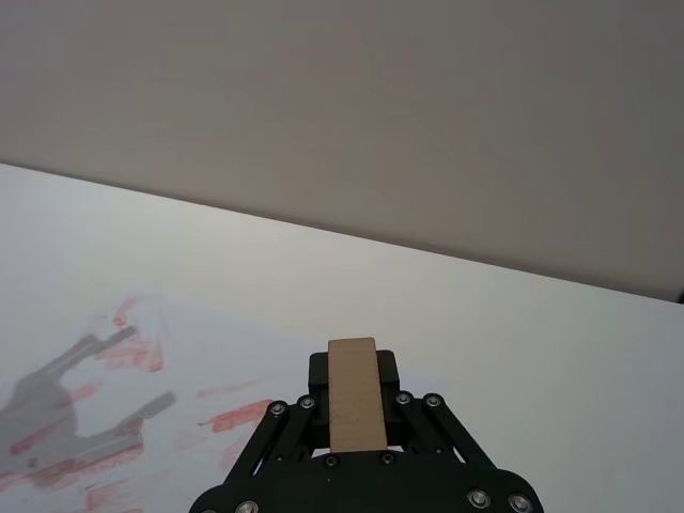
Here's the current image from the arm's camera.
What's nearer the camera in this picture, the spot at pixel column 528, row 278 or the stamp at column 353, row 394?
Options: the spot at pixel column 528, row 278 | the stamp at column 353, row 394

the stamp at column 353, row 394

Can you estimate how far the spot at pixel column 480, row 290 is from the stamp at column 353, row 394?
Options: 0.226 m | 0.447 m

0.226 m

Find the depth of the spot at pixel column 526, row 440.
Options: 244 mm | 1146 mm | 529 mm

244 mm

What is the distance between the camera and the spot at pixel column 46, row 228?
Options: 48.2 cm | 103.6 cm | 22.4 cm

48.2 cm

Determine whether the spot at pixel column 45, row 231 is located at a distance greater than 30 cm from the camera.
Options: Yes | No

Yes

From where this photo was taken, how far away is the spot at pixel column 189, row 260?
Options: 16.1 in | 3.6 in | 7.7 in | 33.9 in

16.1 in

